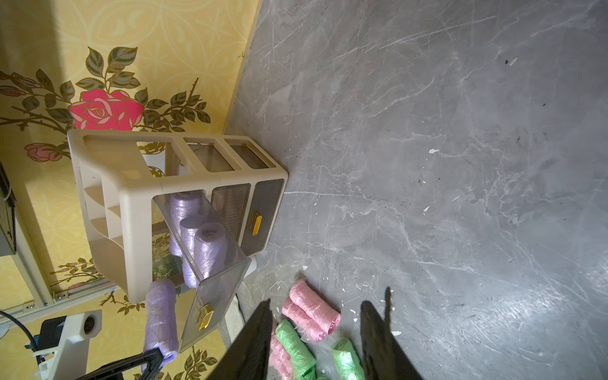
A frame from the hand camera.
> What's the distance to the green roll located at (349, 367) from the camera position? Report lengths in cm.
34.9
> How far from the tips of my gripper is the purple roll located at (161, 326)? Report lengths in cm.
28.9
> Would moving the gripper 10 cm in its pointing direction leave it still before the pink roll located at (302, 294)?
yes
> What lateral correction lines the TCP up with the pink roll located at (302, 294)? Report lengths in cm. Use signs: + is right.
-1.7
